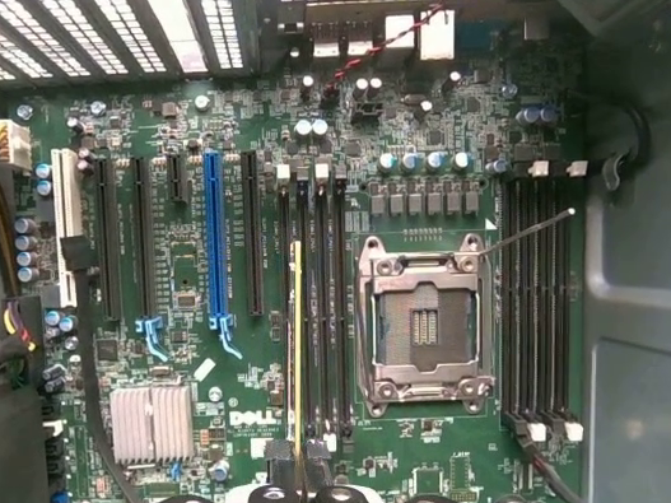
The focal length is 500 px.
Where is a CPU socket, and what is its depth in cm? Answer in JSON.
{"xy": [424, 302], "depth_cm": 28.1}
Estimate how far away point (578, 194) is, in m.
0.279
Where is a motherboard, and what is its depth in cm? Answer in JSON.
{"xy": [294, 229], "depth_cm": 28.1}
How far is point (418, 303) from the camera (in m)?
0.281
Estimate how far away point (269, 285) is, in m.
0.285
